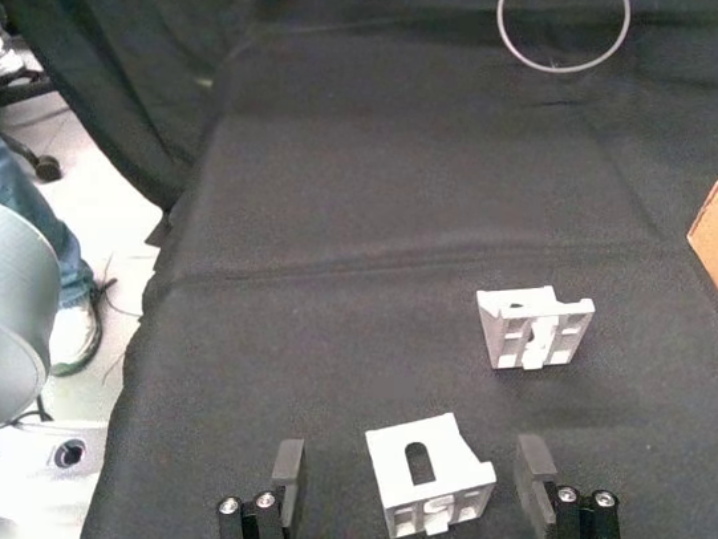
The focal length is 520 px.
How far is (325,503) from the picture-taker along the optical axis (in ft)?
0.631

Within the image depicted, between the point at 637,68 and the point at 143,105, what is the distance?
1017 millimetres

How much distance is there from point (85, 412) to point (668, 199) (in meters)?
1.074

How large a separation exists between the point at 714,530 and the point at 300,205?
0.774ft

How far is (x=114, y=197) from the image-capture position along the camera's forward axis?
1443 millimetres

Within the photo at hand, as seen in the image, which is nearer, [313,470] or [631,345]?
[313,470]

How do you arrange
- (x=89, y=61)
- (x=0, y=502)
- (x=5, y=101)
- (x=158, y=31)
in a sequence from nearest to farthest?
1. (x=0, y=502)
2. (x=158, y=31)
3. (x=89, y=61)
4. (x=5, y=101)

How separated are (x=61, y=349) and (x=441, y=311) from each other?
1.060 m

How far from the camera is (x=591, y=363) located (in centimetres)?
22.2

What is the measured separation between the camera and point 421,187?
30.1cm

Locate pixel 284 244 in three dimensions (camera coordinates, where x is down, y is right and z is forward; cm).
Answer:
(-1.3, -3.9, 27.9)

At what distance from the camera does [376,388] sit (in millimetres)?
222

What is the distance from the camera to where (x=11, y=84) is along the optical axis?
171.2 cm

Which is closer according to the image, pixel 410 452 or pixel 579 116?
pixel 410 452

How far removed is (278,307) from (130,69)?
994 millimetres

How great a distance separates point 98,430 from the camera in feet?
2.381

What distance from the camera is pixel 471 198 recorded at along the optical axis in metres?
0.293

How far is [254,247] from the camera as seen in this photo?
279 millimetres

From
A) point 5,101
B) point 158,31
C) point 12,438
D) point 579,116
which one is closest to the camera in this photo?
point 579,116

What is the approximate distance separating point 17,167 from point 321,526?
0.976 metres

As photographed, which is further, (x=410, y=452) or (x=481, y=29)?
(x=481, y=29)

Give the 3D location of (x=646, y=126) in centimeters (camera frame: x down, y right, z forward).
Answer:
(-9.1, 18.3, 32.6)

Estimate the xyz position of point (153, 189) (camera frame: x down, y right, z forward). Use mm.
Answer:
(-199, -508, 1304)
